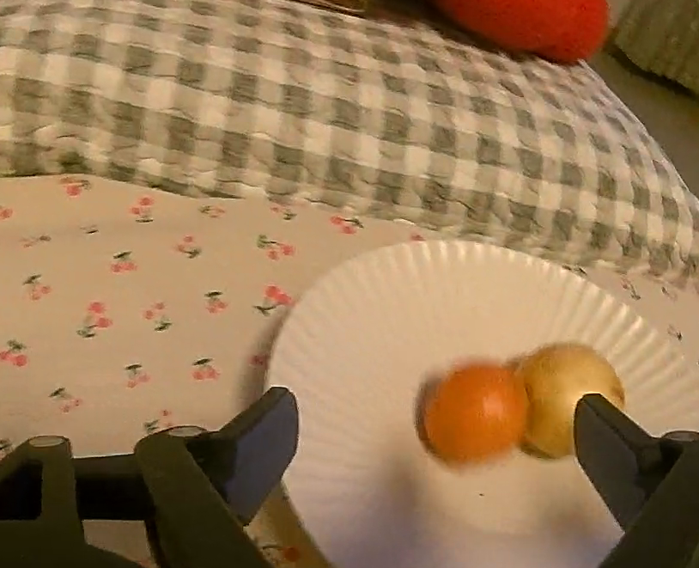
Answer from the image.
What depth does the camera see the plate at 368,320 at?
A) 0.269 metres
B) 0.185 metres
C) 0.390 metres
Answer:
A
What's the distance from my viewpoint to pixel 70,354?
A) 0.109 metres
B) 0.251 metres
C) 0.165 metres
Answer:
B
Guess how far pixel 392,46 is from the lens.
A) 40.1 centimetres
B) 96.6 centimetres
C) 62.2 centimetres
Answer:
A
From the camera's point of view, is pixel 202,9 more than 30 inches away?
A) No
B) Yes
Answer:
A
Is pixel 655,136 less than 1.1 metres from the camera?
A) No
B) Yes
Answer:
A
